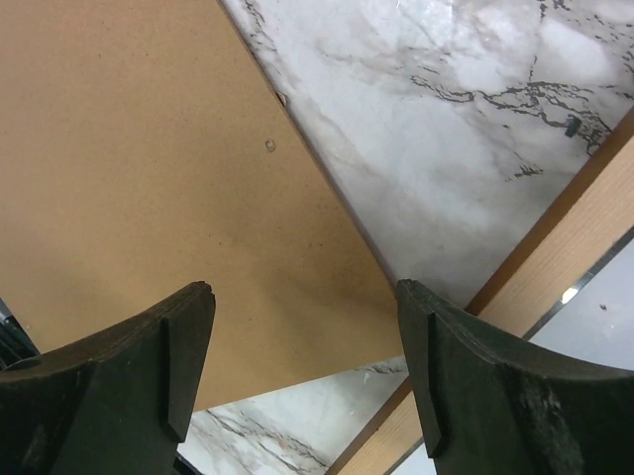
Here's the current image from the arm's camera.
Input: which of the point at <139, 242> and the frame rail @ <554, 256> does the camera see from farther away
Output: I'd go with the point at <139, 242>.
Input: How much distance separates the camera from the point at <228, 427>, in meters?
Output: 0.244 meters from the camera.
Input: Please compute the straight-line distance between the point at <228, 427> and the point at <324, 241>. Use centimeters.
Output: approx 15.7 centimeters
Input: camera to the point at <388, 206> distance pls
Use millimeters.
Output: Somewhere near 148 millimeters.
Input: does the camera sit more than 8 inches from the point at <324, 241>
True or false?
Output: False.
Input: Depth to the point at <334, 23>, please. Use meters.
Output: Estimated at 0.134 meters.
